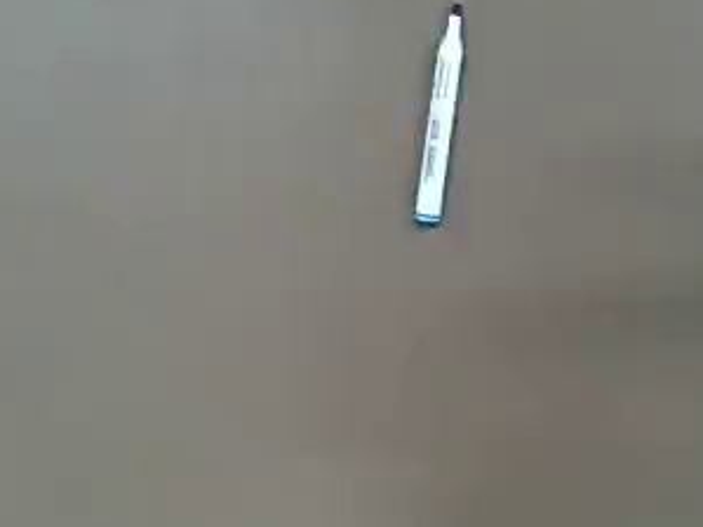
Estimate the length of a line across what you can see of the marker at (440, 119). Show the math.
True size ~ 13.6 cm
Opposite edges: (426, 227), (456, 8)
Apparent size = sqrt((456 - 426)**2 + (227 - 8)**2) = 221 px
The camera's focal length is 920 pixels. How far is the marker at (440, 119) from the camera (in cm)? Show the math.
Depth = focal length * true size / apparent size = 920 * 13.6 / 221 = 56.6 cm
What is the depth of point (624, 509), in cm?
62.2
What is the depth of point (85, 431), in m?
0.620
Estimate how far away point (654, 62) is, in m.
0.564
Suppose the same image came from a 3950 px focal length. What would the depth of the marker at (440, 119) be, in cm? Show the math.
Depth = focal length * true size / apparent size = 3950 * 13.6 / 221 = 243.1 cm
